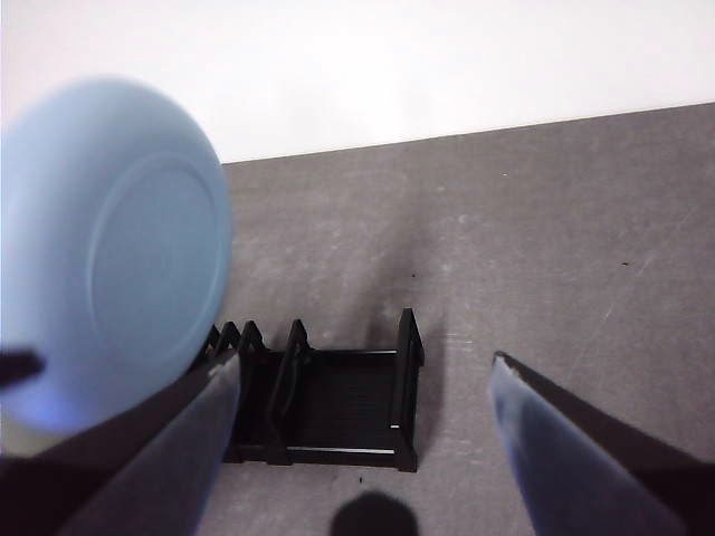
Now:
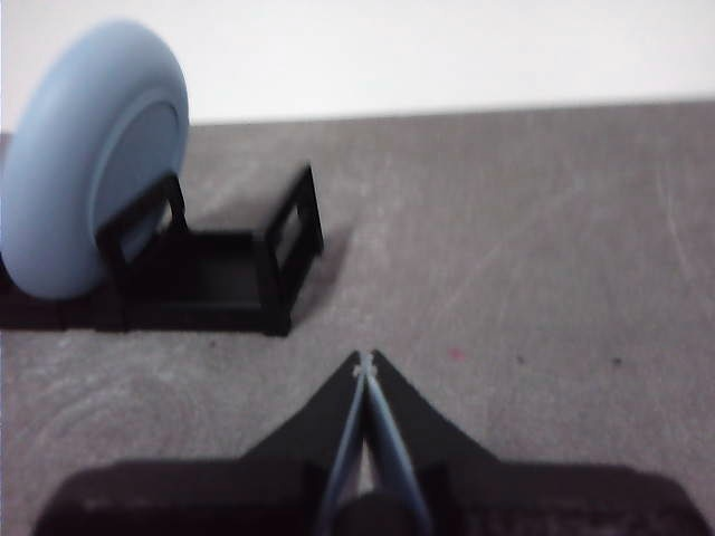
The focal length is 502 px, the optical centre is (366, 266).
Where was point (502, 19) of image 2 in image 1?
[565, 42]
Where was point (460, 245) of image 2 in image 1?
[546, 354]
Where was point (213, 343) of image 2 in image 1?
[360, 478]
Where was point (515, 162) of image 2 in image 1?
[587, 225]
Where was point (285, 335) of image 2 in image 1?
[415, 471]
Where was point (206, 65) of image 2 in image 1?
[270, 110]
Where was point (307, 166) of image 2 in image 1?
[411, 314]
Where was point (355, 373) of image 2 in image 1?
on the gripper
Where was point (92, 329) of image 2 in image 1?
[264, 462]
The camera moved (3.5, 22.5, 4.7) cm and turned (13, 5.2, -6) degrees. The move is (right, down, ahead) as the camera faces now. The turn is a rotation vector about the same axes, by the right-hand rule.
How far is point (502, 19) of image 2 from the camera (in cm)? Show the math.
In image 1: (565, 42)
Lens distortion: small
Without the rotation = (565, 42) rotated by (-13, -5.2, 6) degrees = (517, 190)
Shift in y = 190 − 19 = 171 px
Pixels from centre = 190 − 266 = -76 px
Depth = (focal length × move down − pixels from centre × move ahead) / shift = (502 × 22.5 − (-76) × 4.7) / 171 = (11295 − (-357.2)) / 171 = 11652.2 / 171 = 68.1 cm
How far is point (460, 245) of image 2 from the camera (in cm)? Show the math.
In image 1: (546, 354)
Lens distortion: small
Without the rotation = (546, 354) rotated by (-13, -5.2, 6) degrees = (490, 491)
Shift in y = 491 − 245 = 246 px
Pixels from centre = 491 − 266 = 225 px
Depth = (focal length × move down − pixels from centre × move ahead) / shift = (502 × 22.5 − 225 × 4.7) / 246 = (11295 − 1057.5) / 246 = 10237.5 / 246 = 41.6 cm
